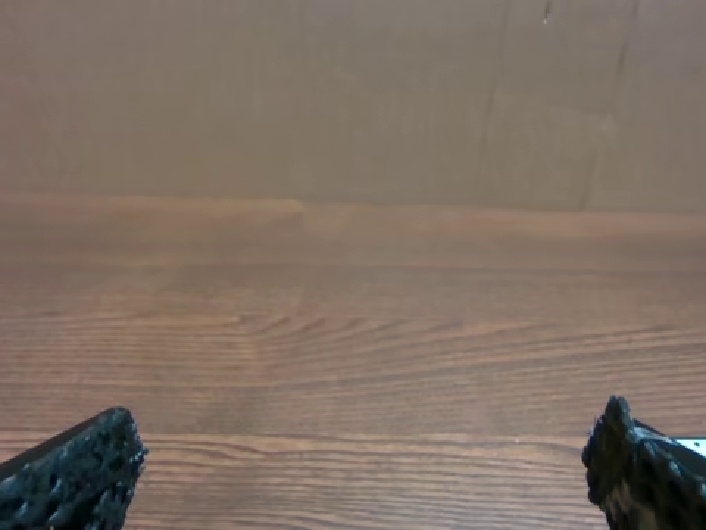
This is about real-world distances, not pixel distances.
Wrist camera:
measured distance the point at (x=346, y=231) to the point at (x=249, y=145) ... 17.4 cm
farther one between the point at (x=516, y=334) and the point at (x=325, y=187) ... the point at (x=325, y=187)
far object the point at (x=236, y=286) vs the point at (x=655, y=97) ... the point at (x=655, y=97)
d(the point at (x=655, y=97), the point at (x=478, y=49)) ... 22.6 cm
estimated 3D distance, the point at (x=516, y=334) to the point at (x=236, y=286) ... 25.1 cm
